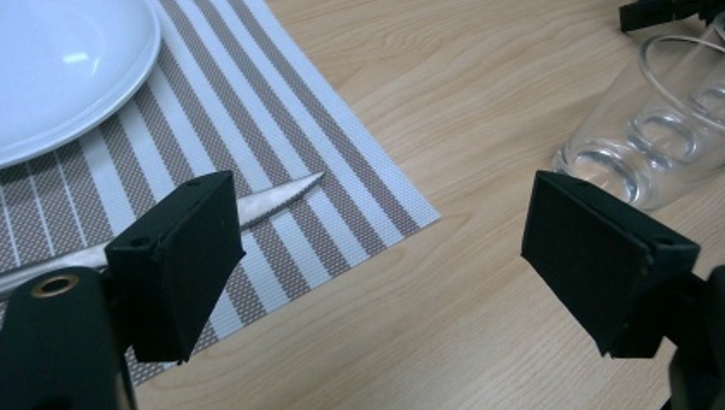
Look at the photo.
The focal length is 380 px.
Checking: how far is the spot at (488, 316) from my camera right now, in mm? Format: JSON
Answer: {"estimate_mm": 186}
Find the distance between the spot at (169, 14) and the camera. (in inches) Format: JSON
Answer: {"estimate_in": 11}
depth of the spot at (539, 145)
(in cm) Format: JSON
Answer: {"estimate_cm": 26}
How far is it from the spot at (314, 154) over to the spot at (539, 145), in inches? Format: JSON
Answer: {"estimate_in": 6}
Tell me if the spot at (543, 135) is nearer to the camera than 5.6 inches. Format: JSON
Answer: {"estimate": false}
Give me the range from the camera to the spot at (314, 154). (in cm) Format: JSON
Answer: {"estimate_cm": 22}
